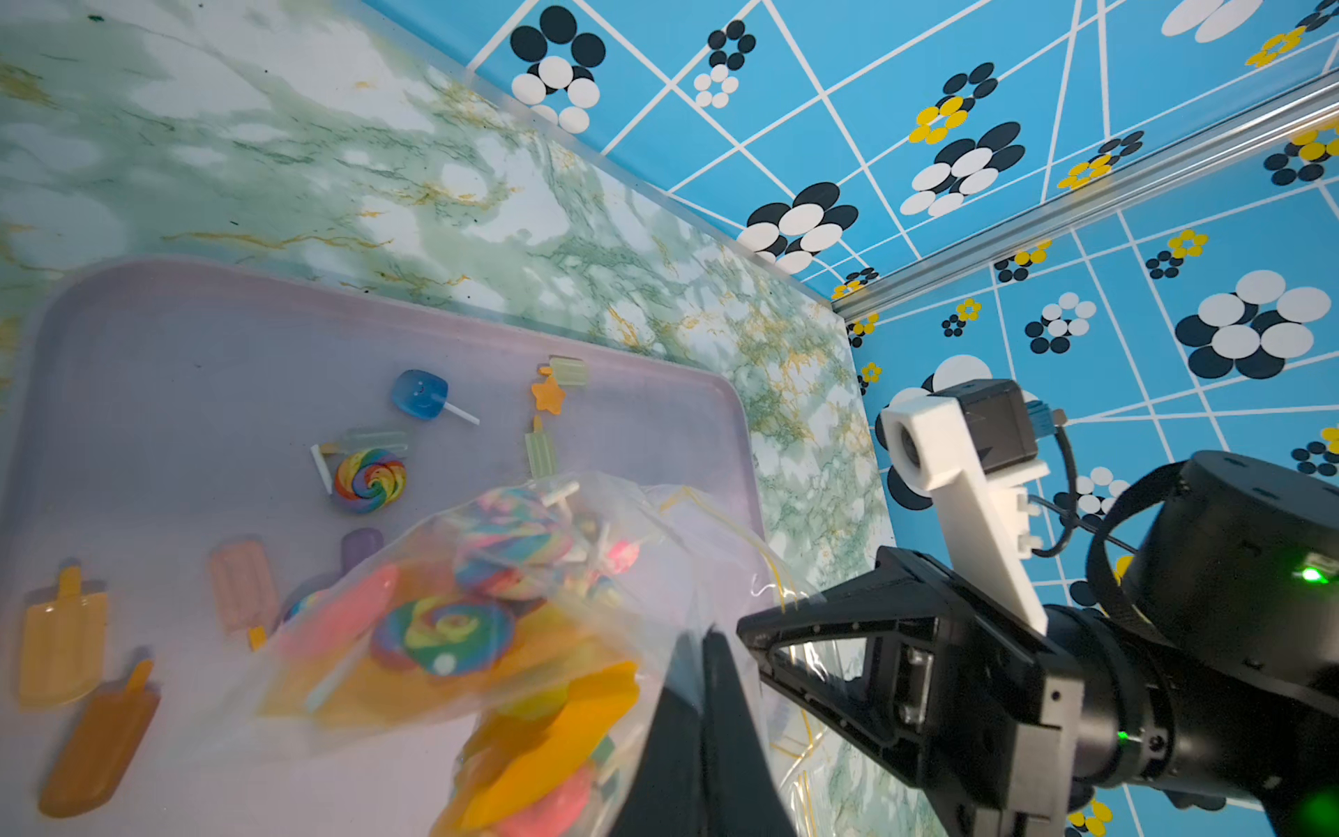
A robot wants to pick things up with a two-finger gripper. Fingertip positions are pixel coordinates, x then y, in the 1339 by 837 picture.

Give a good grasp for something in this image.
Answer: [[360, 526], [379, 434]]

